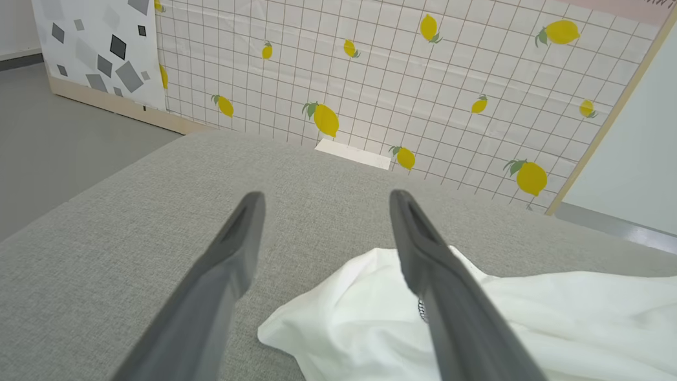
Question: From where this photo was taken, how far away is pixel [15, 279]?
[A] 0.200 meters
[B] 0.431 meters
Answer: A

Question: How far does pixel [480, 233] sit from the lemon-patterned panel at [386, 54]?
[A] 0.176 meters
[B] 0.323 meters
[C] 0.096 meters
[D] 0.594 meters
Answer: D

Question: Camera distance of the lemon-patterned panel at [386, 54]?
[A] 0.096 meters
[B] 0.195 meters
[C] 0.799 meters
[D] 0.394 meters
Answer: C

